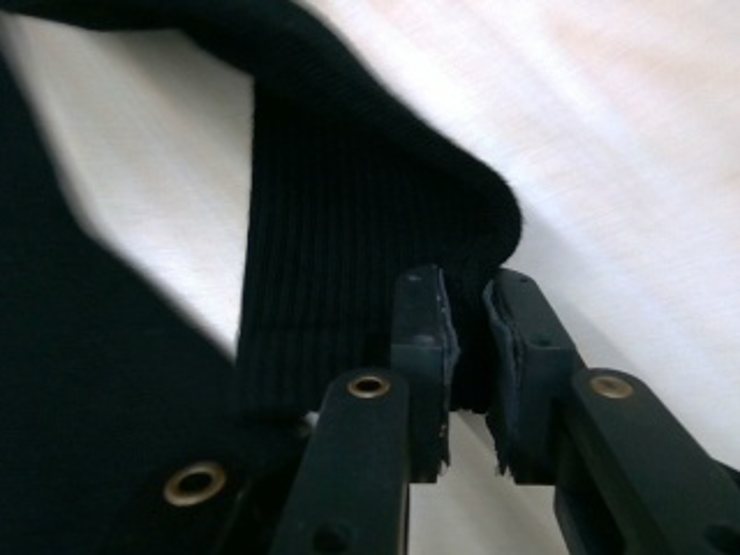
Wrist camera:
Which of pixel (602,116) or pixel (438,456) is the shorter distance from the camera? pixel (438,456)
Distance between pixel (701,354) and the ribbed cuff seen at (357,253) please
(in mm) 82 mm
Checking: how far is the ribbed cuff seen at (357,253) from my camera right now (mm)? 106 mm
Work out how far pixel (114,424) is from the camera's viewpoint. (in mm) 109 mm
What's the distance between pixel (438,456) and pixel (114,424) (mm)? 69 mm
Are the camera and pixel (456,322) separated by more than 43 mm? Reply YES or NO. YES
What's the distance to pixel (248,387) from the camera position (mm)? 97 mm
